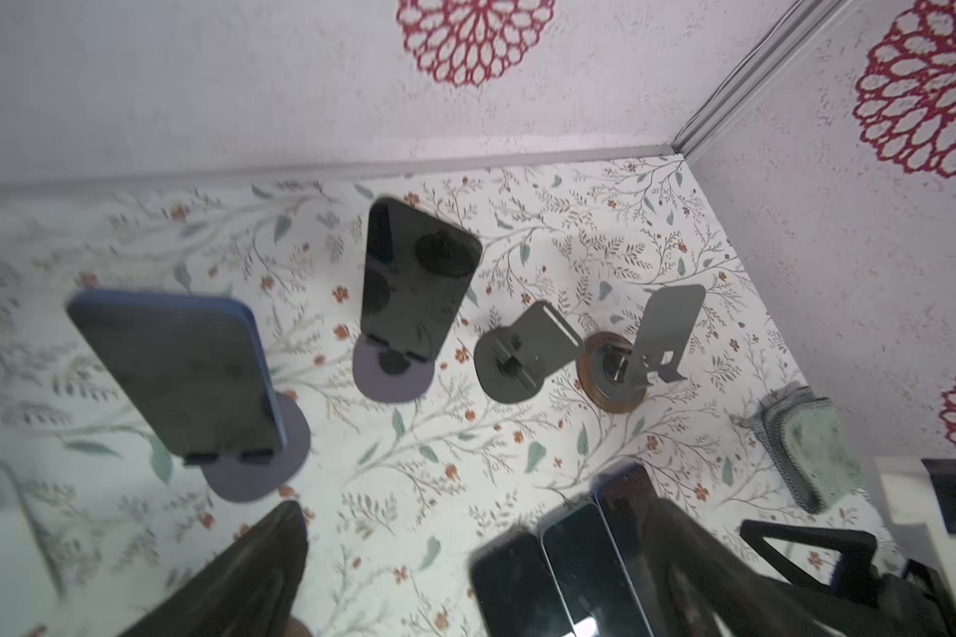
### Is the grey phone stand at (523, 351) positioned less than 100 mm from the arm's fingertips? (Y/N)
N

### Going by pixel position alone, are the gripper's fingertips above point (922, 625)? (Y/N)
Y

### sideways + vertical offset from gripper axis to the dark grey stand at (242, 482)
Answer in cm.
Left: 19.6 cm, then down: 15.5 cm

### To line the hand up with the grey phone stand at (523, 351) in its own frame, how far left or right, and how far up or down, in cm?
Right: 3.5 cm, then down: 9.5 cm

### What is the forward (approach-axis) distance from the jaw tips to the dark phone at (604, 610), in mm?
114 mm

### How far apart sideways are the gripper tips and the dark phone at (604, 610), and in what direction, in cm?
Right: 10.8 cm

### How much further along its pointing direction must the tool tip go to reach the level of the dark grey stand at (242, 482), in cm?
13.9 cm

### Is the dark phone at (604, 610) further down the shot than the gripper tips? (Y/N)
Y

